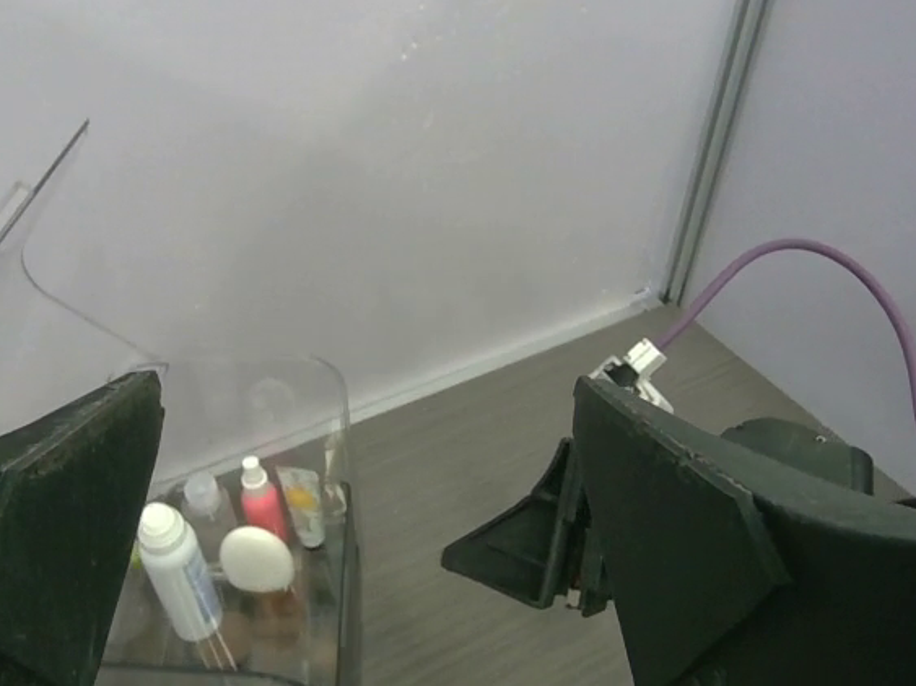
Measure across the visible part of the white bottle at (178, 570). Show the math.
Real size ≈ 4.0 cm
Endpoints: (153, 582), (203, 559)
Size in pixels = √((203 - 153)² + (582 - 559)²) = 55 px
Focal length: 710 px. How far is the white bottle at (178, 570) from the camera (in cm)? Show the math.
Distance = focal length · real size / size in pixels = 710 · 4.0 / 55 = 51.6 cm
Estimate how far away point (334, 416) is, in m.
0.628
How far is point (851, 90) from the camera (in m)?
0.766
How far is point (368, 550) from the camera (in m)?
0.790
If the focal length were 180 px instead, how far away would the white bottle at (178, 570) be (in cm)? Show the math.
Distance = focal length · real size / size in pixels = 180 · 4.0 / 55 = 13.1 cm
